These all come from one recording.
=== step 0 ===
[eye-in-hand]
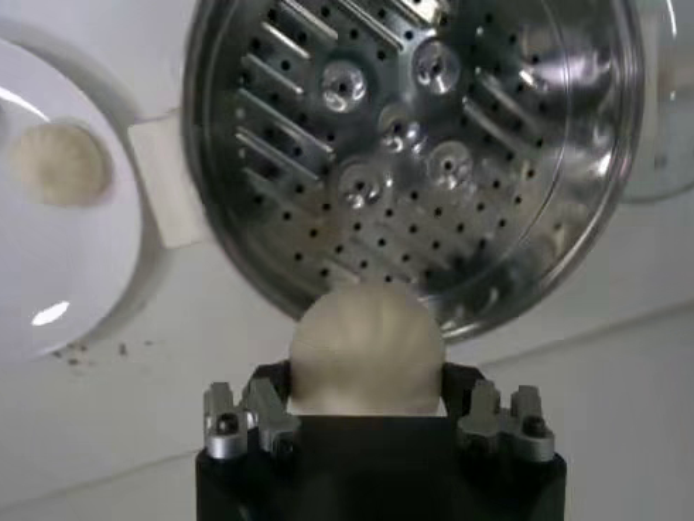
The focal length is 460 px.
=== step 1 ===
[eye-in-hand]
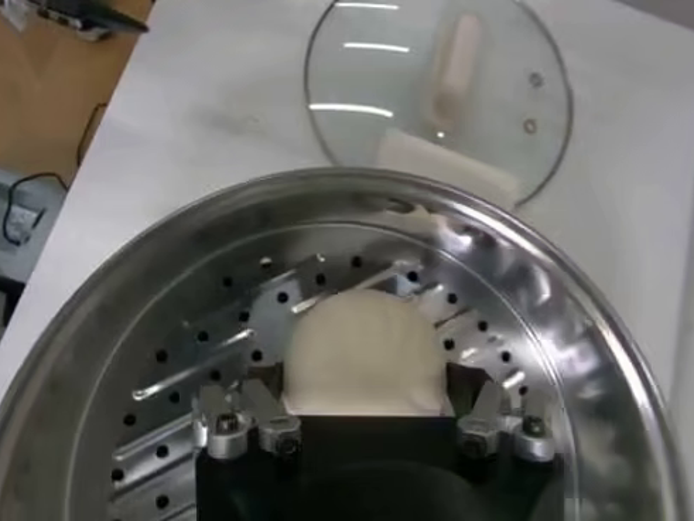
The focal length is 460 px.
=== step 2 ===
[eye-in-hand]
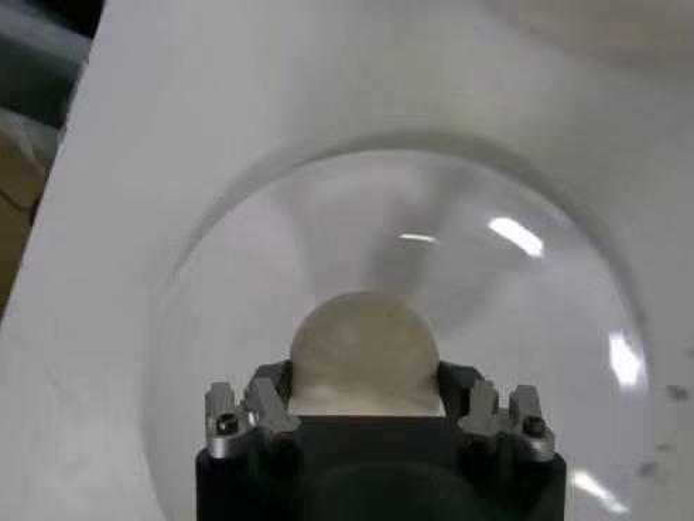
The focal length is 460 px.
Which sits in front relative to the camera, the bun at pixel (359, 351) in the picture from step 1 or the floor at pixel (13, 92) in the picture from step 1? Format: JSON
{"value": "bun"}
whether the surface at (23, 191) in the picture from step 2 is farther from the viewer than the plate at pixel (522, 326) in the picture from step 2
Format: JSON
{"value": true}
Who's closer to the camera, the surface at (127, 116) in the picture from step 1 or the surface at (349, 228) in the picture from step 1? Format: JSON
{"value": "surface at (349, 228) in the picture from step 1"}
